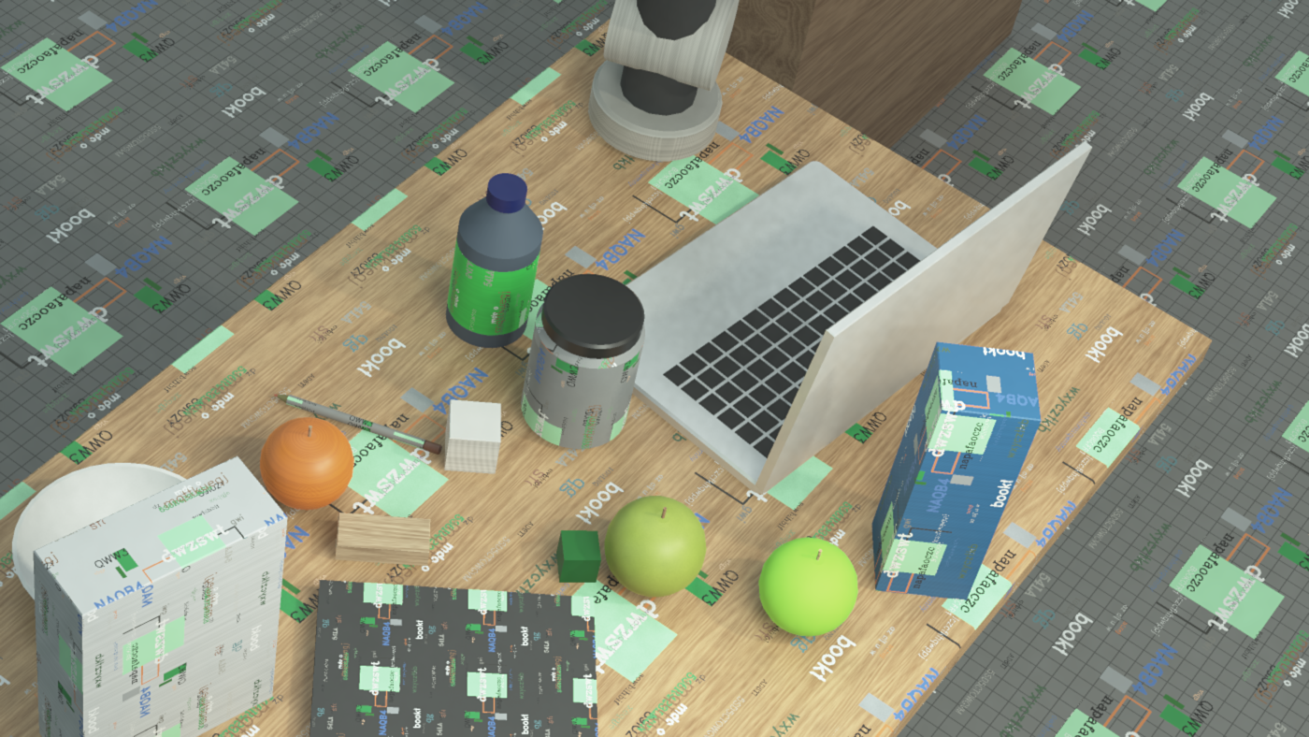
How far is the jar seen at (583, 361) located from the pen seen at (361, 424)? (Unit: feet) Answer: 0.6 feet.
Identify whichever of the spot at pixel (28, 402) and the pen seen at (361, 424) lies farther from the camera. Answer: The spot at pixel (28, 402).
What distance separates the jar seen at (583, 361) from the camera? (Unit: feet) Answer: 6.1 feet.
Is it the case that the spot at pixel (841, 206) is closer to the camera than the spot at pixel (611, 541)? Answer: No.
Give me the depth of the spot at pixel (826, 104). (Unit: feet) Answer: 9.9 feet.
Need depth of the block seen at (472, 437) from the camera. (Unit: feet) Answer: 6.2 feet.
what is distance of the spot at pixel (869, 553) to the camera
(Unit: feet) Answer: 6.3 feet.
